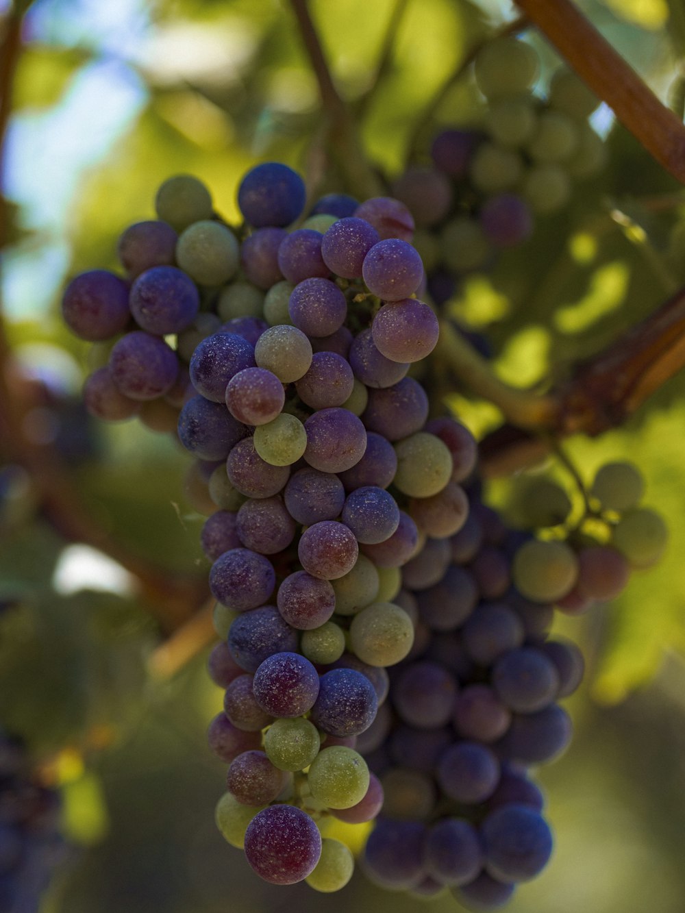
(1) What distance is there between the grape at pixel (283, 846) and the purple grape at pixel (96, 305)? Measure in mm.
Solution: 111 mm
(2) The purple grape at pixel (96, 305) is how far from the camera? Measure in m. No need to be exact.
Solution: 0.27 m
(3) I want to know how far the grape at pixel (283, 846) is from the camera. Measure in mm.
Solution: 222 mm
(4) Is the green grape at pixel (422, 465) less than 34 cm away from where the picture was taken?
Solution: yes
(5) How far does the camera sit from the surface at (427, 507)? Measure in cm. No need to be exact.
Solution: 27 cm
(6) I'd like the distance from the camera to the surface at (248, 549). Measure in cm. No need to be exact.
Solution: 25 cm
